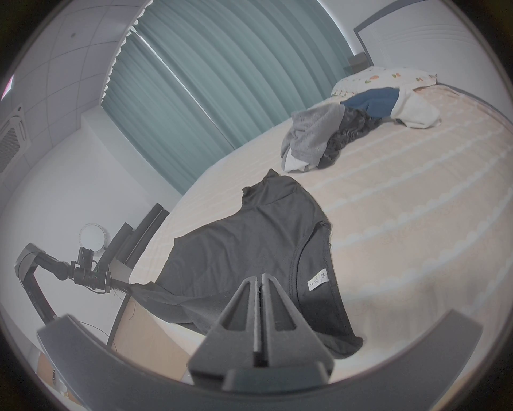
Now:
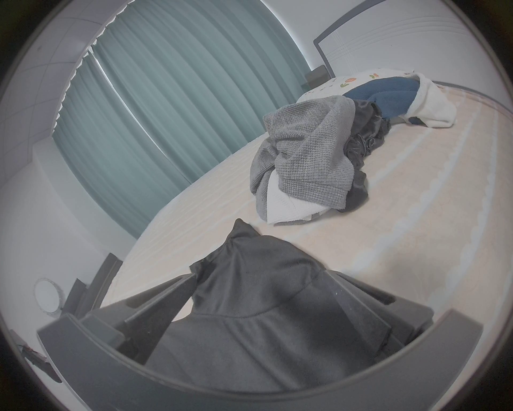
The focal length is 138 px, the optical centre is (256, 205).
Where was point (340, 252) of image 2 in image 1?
[310, 183]
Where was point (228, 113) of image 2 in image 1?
[272, 88]
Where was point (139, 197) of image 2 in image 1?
[188, 157]
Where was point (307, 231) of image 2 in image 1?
[301, 175]
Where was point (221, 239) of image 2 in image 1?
[260, 179]
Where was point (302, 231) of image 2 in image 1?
[299, 175]
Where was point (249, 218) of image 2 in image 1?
[277, 169]
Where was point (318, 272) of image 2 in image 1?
[298, 186]
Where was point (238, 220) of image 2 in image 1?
[270, 169]
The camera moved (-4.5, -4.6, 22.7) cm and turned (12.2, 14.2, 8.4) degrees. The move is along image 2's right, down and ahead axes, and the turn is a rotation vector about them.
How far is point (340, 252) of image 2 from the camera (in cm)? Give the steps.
Match in image 1: (310, 183)
Lens distortion: too large to triangulate
Depth by eye ≈ 13.1 cm
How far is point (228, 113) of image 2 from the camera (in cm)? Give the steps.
Match in image 1: (272, 88)
Lens distortion: too large to triangulate
Depth by eye ≈ 113.6 cm
